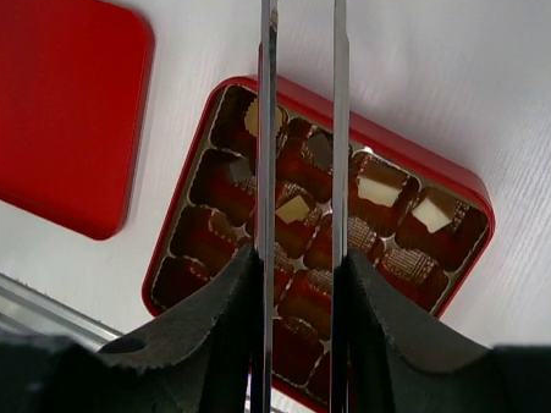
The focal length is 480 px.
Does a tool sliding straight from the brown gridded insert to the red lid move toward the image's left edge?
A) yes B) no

A)

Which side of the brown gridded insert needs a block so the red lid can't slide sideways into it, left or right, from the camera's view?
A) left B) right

A)

